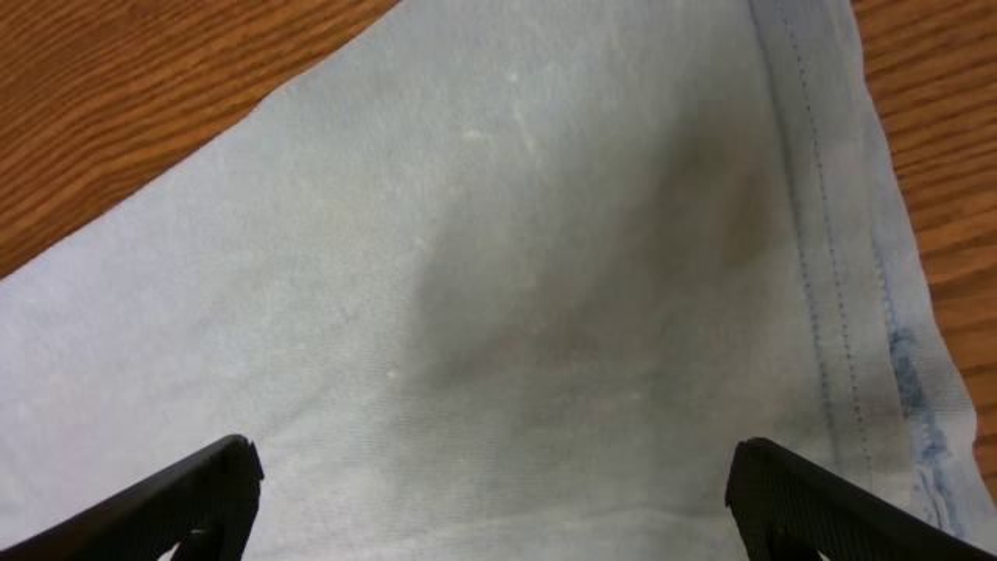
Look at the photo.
The Euclidean distance from the gripper fingertips to the grey garment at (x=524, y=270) is 6 cm.
